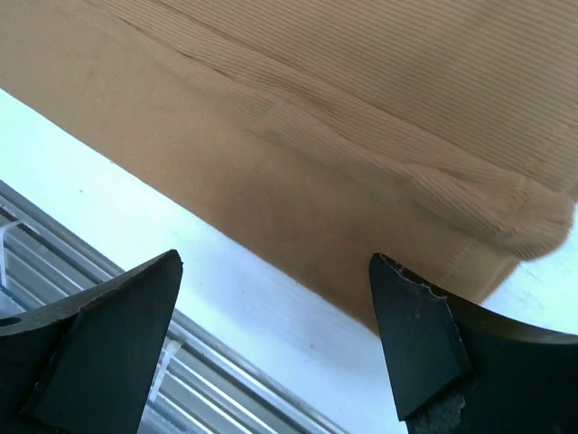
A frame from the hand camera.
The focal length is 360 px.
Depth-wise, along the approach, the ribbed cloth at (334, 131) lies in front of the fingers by 4 cm.
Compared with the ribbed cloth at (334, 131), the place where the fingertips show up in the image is lower.
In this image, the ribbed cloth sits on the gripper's right.
